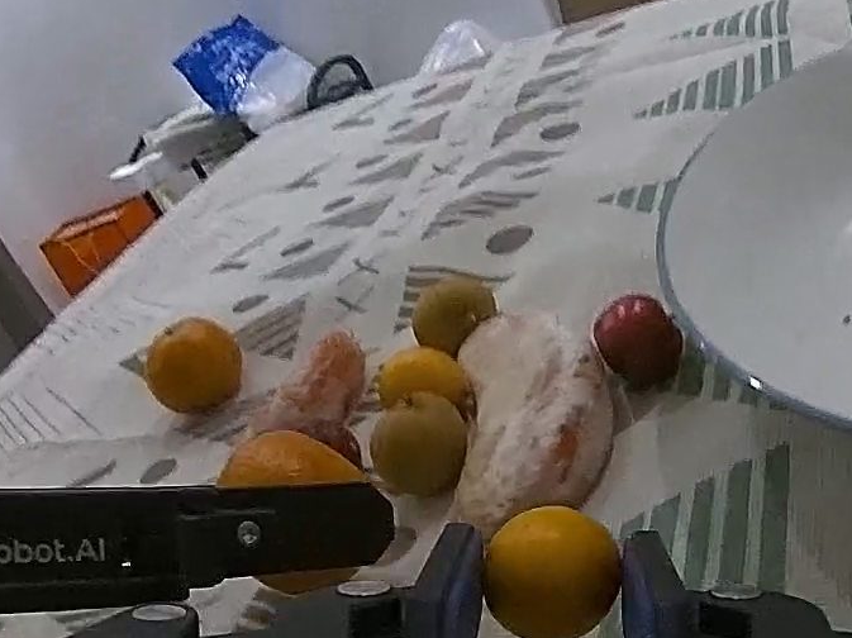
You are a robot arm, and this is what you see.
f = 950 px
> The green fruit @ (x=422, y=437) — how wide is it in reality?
~2.6 centimetres
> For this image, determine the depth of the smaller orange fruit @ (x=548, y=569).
~12.6 centimetres
